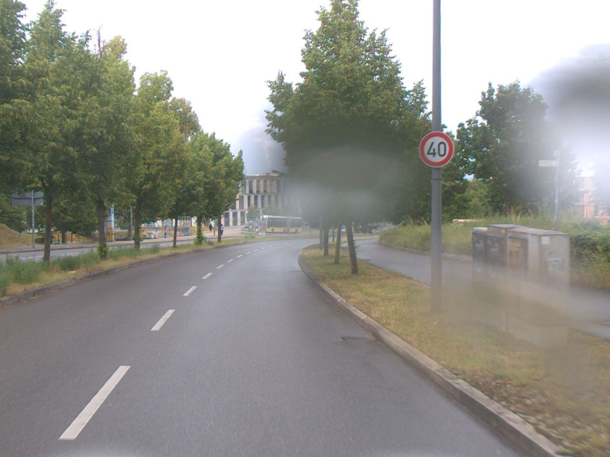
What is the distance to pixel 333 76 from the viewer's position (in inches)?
886

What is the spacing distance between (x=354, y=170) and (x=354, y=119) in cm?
190

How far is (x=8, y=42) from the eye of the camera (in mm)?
14281

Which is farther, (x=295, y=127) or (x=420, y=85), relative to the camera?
(x=420, y=85)

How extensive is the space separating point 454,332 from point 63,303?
8.06 metres

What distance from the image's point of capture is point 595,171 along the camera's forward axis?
61639mm

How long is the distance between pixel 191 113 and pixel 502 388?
1336 inches

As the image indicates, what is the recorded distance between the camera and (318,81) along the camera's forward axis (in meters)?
22.9

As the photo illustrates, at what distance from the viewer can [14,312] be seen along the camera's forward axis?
13.4 m

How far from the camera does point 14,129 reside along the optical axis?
14.3m

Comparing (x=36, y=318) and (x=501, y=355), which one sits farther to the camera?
(x=36, y=318)

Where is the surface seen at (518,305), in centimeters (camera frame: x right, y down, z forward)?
(283, 98, 1033)

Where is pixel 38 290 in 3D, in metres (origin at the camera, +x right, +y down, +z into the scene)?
(-5.96, 1.33, 16.81)

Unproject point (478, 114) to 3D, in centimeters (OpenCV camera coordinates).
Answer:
(898, -566, 4028)

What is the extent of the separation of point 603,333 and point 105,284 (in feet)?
45.2

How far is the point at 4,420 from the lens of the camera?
19.9ft

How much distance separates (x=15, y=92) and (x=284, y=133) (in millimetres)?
8818

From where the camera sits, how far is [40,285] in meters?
17.4

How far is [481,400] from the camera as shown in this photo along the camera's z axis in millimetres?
6695

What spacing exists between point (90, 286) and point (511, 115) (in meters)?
25.8

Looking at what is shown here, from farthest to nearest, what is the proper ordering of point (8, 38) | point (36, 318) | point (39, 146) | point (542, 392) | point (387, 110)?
point (387, 110) > point (39, 146) > point (8, 38) > point (36, 318) > point (542, 392)

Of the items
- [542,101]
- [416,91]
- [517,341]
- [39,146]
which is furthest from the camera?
[542,101]
